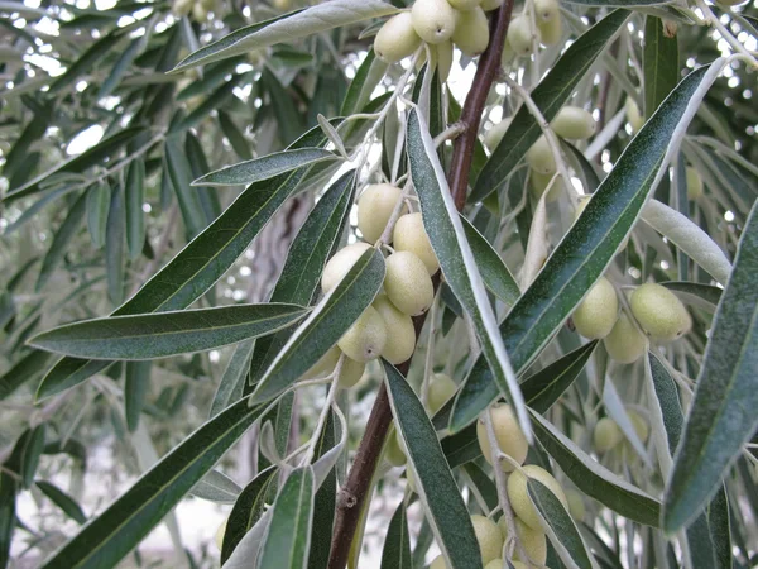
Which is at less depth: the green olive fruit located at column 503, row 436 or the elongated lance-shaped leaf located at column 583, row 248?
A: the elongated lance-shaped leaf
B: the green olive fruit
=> A
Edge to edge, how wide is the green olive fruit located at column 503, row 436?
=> 0.9 cm.
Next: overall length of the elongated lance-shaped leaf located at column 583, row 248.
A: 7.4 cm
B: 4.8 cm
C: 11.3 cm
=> A
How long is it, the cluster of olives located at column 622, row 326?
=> 2.4 cm.
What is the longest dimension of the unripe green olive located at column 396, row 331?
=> 1.3 cm.
